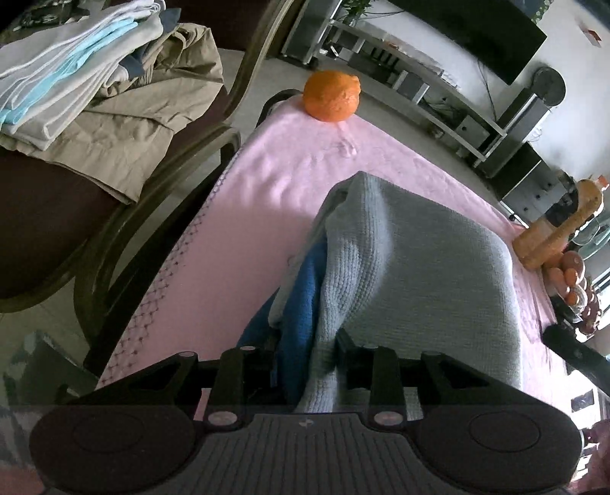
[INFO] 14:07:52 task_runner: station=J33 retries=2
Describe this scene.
A black gripper is holding a grey knitted garment with a blue part over a table covered in a pink cloth. An orange sits near the far end, and a chair on the left holds a pile of clothes. In the background are a TV screen on the wall, shelving and some speakers.

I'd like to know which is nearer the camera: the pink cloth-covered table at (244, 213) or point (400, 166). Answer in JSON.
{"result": "pink cloth-covered table at (244, 213)"}

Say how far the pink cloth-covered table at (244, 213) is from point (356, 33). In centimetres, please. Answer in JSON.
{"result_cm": 214.0}

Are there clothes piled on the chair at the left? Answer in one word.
Yes

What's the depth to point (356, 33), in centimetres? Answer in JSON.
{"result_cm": 152.9}

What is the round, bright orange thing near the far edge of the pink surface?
An orange fruit

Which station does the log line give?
The log line gives the station as J33.

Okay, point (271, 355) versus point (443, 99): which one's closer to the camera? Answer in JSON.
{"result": "point (271, 355)"}

